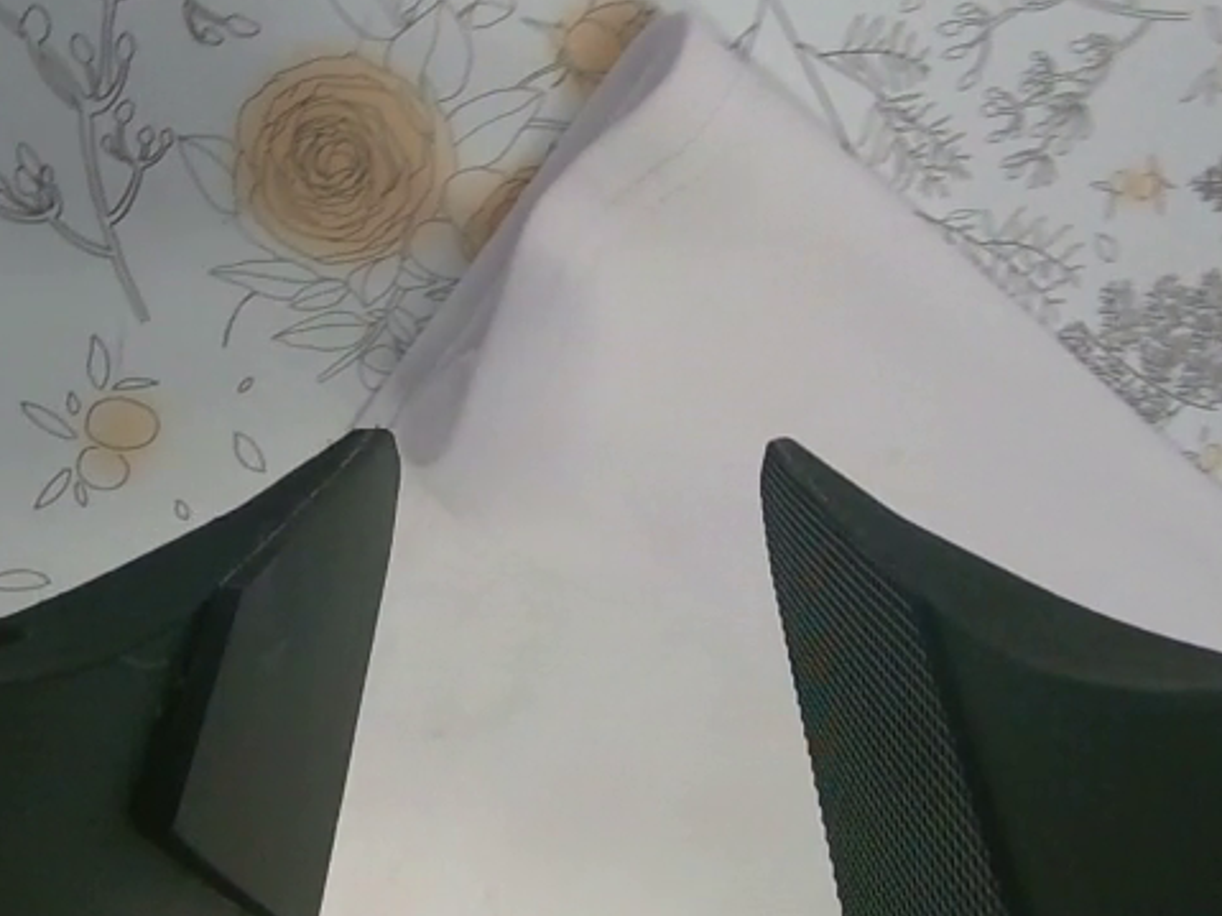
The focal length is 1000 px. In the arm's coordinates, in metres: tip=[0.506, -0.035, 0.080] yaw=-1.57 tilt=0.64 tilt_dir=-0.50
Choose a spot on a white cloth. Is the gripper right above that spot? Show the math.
White cloth: at (580, 766)
Spot straight below the gripper: (472, 331)
Error right in the image ≈ 0.026 m
Error up in the image ≈ -0.121 m
Image right, in the arm's axes = (cos(yaw), sin(yaw)) = (cos(-1.57), sin(-1.57)) = (0.001, -1.000)
Image up, in the arm's axes = (-sin(yaw), cos(yaw)) = (1.000, 0.001)
Move = error right × image right + error up × image up = 0.026 × (0.001, -1.000) + (-0.121) × (1.000, 0.001) = (-0.121, -0.026) m
Target = tip + move = (0.506, -0.035) + (-0.121, -0.026) = (0.385, -0.061) m
Distance to move = √((-0.121)² + (-0.026)²) = 0.124 m
Lined up (within 0.02 m)? 0.124 ≥ 0.02, so no
